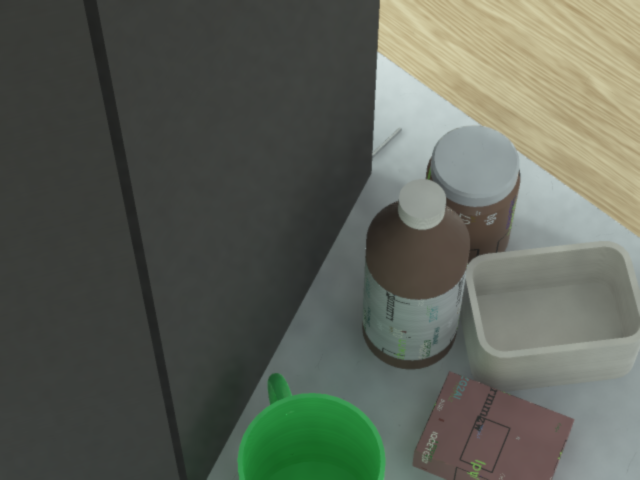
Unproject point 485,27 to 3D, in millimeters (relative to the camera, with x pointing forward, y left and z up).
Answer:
(2316, -244, 314)

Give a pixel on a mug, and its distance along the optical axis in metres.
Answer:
[310, 439], 1.052 metres

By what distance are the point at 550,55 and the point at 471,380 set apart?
4.180ft

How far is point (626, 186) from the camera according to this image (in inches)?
85.49

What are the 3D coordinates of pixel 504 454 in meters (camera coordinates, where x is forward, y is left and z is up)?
(1.063, -0.125, -0.145)

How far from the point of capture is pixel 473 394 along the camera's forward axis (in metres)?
1.086

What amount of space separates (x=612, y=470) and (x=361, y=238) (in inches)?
10.00

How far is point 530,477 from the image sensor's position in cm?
105.4

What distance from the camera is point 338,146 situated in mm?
1079

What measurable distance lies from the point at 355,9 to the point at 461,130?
15.9cm

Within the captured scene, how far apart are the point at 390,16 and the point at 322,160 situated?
4.297 ft

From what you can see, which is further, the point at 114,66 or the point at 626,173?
the point at 626,173

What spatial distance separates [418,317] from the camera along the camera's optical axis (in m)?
1.058

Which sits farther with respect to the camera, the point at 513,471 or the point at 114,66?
the point at 513,471

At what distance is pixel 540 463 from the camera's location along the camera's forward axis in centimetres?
105.9

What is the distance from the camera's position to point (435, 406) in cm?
108.1

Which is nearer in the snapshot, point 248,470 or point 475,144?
point 248,470

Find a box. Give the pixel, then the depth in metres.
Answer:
[489, 435], 1.070 metres

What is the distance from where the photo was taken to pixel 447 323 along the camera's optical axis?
3.555 feet
